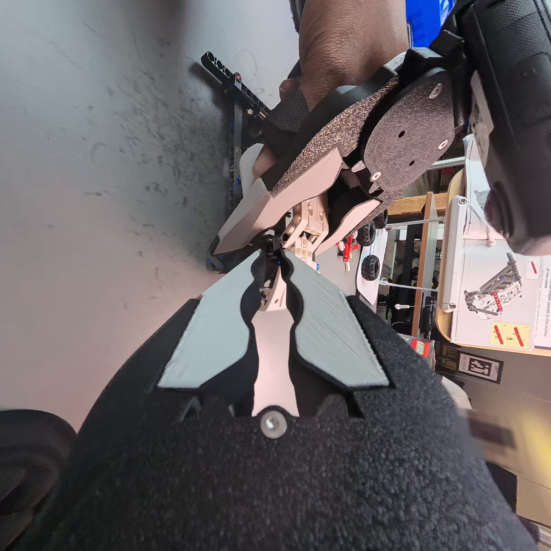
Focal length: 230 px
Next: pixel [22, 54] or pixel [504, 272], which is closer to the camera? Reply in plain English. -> Out of pixel [22, 54] and pixel [504, 272], closest to the camera is pixel [22, 54].
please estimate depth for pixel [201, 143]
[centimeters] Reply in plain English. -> The range from the camera to pixel [201, 143] is 18.6 centimetres.
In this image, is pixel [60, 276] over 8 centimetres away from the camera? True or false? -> True.
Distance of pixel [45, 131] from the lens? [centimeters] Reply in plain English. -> Pixel [45, 131] appears at a camera distance of 11.8 centimetres.
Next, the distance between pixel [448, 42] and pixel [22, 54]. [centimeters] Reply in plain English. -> Pixel [448, 42] and pixel [22, 54] sit about 19.3 centimetres from each other.
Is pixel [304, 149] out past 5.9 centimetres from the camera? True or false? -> True.
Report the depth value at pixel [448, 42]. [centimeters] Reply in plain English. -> From the viewpoint of this photo, pixel [448, 42] is 9.7 centimetres away.
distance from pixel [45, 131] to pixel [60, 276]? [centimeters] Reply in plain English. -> The direct distance between pixel [45, 131] and pixel [60, 276] works out to 7.5 centimetres.
